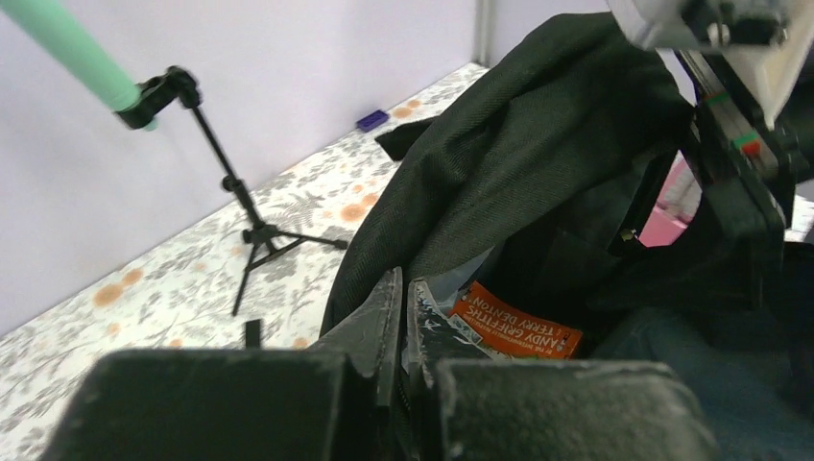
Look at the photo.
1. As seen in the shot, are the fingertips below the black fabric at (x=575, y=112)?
yes
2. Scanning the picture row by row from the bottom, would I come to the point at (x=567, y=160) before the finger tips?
no
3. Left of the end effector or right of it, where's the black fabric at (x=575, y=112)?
right
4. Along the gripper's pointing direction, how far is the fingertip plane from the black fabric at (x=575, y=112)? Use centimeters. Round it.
8
